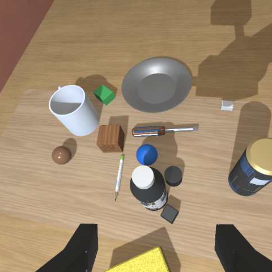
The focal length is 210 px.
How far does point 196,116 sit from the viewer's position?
464 mm

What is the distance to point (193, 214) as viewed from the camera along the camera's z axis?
376 mm

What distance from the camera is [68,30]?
0.697 metres

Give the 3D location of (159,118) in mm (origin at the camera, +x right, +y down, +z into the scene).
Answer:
(53, -39, 480)

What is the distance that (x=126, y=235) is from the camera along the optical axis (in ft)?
1.256

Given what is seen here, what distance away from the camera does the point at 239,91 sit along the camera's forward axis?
47.3cm

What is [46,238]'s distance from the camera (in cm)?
40.9

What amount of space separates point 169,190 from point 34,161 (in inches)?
12.17

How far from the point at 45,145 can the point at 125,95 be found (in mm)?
220

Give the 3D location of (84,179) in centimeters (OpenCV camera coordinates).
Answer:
(-10.6, 9.1, 44.7)

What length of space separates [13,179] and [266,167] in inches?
19.16

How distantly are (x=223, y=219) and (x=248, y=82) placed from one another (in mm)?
309

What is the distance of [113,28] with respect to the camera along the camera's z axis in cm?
66.0

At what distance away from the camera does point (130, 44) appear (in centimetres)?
61.1

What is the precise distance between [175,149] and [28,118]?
0.381m

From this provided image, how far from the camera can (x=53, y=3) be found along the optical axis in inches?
31.04

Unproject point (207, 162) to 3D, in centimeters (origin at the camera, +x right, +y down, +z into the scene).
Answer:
(13.9, 5.3, 41.3)
